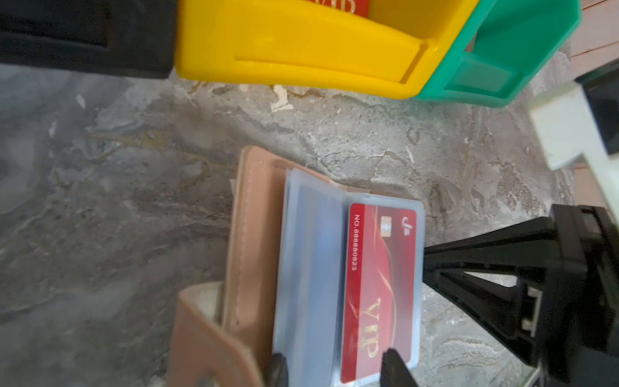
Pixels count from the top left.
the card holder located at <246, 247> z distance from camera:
10 cm
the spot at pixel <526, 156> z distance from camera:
32 cm
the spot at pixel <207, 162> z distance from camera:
13 cm
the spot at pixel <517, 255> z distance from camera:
15 cm
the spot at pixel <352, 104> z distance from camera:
18 cm
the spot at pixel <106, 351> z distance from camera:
11 cm
